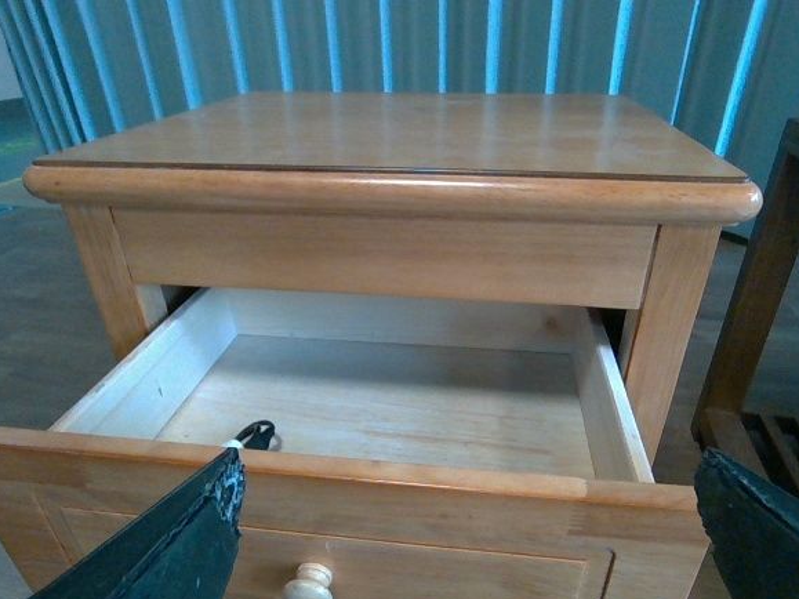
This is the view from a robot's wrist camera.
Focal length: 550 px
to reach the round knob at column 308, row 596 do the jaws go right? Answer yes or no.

No

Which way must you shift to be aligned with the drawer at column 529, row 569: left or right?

Right

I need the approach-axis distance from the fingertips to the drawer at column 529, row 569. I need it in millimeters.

95 millimeters

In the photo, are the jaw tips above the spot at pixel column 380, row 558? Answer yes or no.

Yes

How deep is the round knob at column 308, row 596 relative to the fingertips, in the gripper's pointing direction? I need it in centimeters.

9.0 centimeters

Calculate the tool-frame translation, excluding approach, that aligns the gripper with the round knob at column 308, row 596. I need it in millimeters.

Left 60 millimeters, down 171 millimeters

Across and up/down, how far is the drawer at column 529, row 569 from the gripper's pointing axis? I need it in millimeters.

Right 46 millimeters, down 156 millimeters

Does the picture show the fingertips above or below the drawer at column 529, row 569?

Above

